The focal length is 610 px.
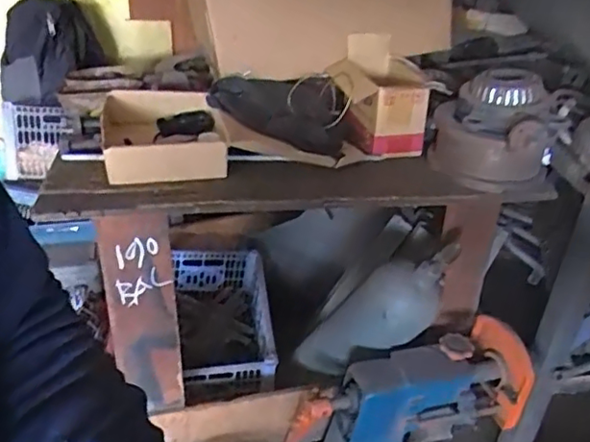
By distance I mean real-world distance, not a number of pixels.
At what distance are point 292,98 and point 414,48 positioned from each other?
1.268ft

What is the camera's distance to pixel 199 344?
1.592 metres

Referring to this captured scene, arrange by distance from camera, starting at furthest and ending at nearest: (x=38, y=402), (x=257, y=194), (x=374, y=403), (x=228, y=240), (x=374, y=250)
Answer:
1. (x=228, y=240)
2. (x=374, y=250)
3. (x=374, y=403)
4. (x=257, y=194)
5. (x=38, y=402)

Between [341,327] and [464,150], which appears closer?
[464,150]

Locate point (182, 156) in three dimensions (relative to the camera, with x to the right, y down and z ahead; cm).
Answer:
(-20.0, -11.5, 107.3)

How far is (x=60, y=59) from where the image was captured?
152.2 centimetres

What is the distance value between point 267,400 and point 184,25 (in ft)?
3.397

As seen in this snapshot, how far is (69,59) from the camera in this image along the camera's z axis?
1.519m

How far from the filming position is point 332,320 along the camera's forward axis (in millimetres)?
1304

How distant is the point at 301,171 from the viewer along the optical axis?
110.1 centimetres

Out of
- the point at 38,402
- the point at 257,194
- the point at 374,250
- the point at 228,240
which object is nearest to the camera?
the point at 38,402

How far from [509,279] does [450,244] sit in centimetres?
47.3

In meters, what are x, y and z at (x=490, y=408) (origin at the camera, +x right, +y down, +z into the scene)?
(0.393, 0.378, 1.218)

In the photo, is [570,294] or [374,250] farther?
[374,250]

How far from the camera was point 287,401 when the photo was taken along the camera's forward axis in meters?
1.324

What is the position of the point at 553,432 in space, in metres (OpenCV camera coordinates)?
(0.660, 0.542, 1.548)

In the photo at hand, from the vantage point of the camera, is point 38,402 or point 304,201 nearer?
point 38,402

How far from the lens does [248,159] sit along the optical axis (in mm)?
1110

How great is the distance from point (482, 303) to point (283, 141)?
66.6 centimetres

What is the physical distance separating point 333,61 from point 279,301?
85.2cm

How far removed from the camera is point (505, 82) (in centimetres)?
107.9

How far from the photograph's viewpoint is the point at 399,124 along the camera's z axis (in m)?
1.175

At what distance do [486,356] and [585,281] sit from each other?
0.243 meters
